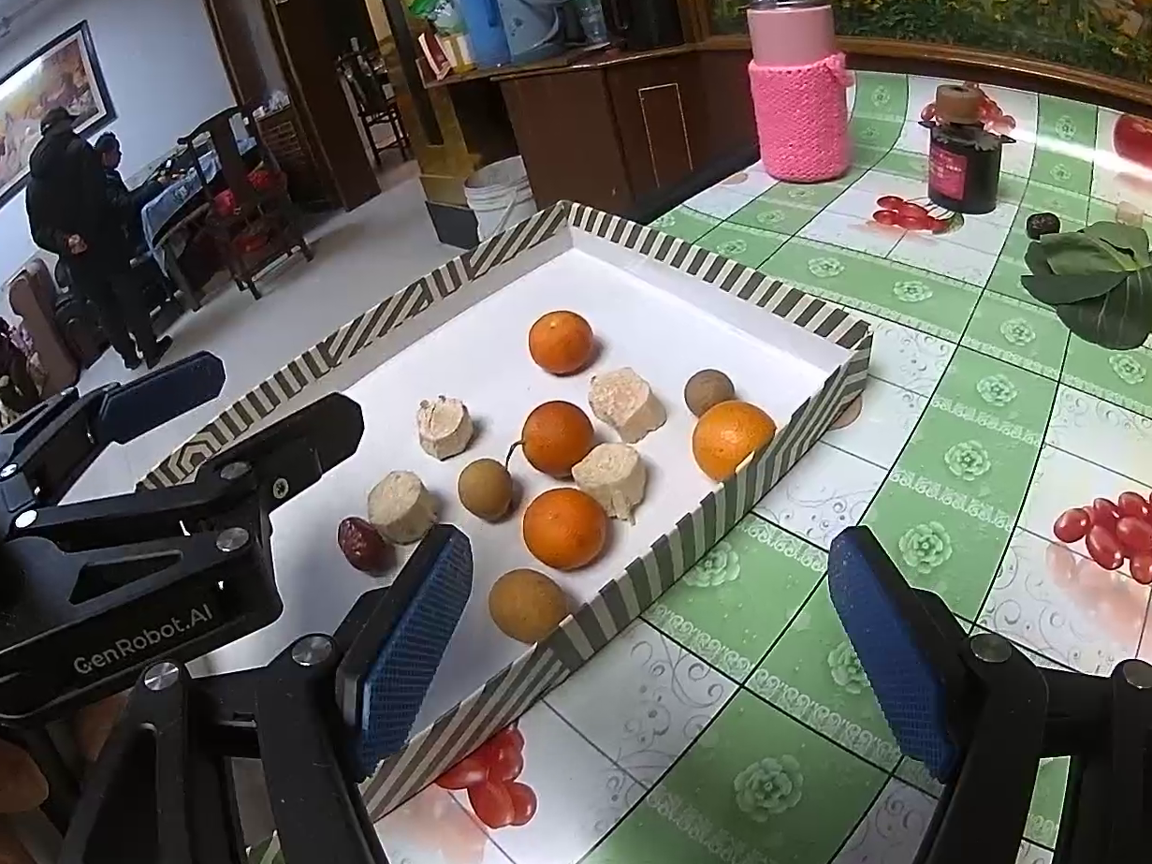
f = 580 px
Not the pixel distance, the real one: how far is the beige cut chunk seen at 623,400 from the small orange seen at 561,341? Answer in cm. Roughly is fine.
5 cm
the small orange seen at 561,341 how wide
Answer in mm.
32 mm
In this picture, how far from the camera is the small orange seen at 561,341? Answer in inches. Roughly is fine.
11 in
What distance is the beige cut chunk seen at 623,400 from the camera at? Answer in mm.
247 mm
